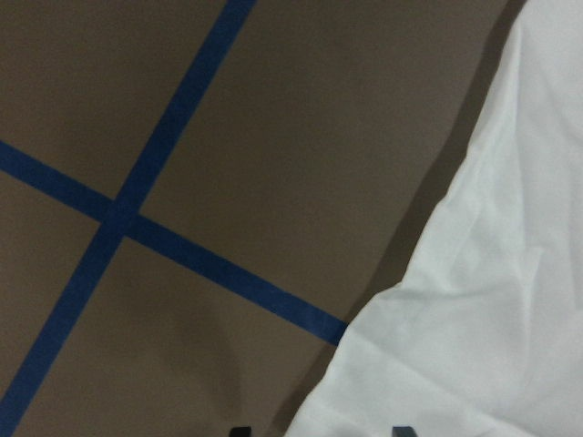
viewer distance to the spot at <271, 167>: 0.17 meters
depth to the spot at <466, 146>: 0.17 meters
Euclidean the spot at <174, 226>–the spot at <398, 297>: 0.09 meters
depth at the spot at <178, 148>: 0.17 meters
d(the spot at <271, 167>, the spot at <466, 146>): 0.08 meters
